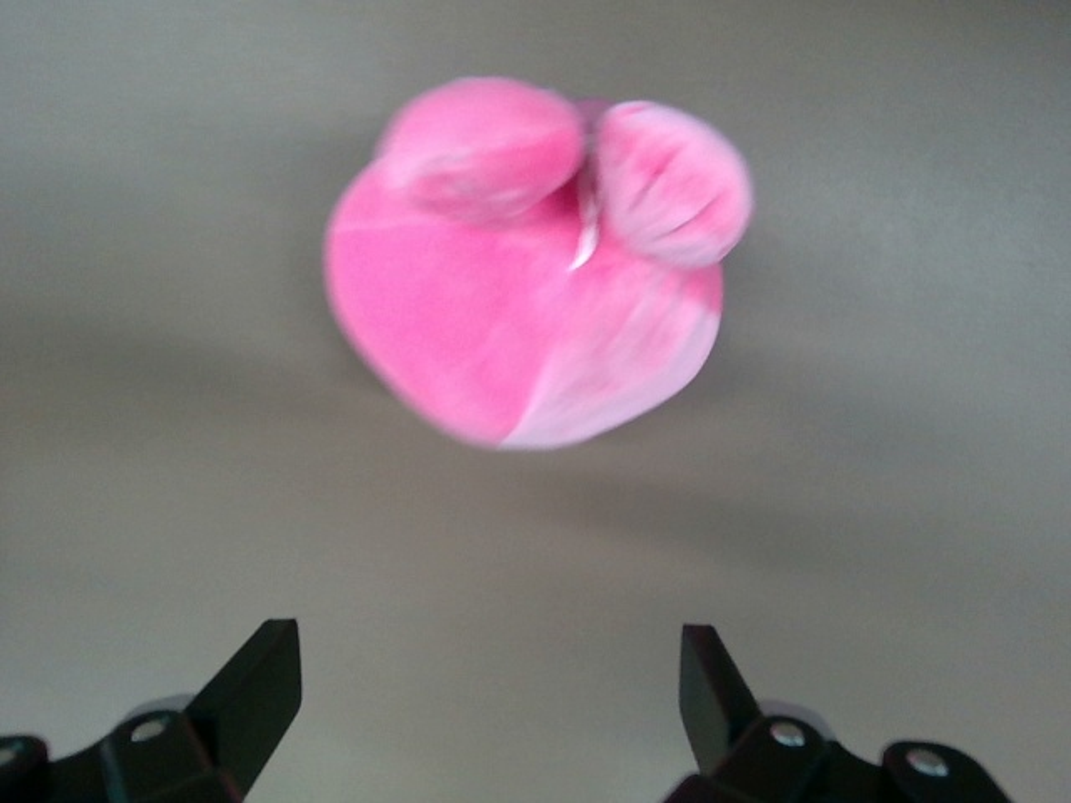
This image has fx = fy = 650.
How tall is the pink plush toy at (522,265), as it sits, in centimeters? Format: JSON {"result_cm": 19.4}
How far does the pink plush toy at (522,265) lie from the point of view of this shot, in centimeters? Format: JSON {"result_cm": 22.2}
